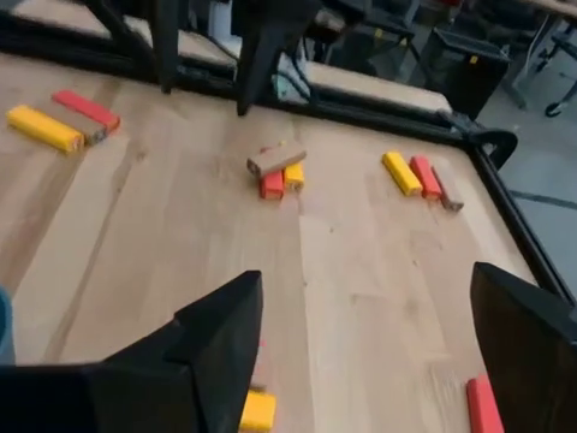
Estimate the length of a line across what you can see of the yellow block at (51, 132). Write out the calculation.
Physical size: about 8.1 cm
Edges: (8, 111), (81, 147)
Size in the image = sqrt((81 - 8)^2 + (147 - 111)^2) = 81 px
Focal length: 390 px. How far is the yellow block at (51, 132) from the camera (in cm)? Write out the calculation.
Distance from the camera = focal length * physical size / size in the image = 390 * 8.1 / 81 = 39.0 cm
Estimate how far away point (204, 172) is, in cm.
44.2
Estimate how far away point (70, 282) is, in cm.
31.4
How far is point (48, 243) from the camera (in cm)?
33.1
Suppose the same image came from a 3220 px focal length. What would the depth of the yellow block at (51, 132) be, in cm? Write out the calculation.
Distance from the camera = focal length * physical size / size in the image = 3220 * 8.1 / 81 = 322.0 cm
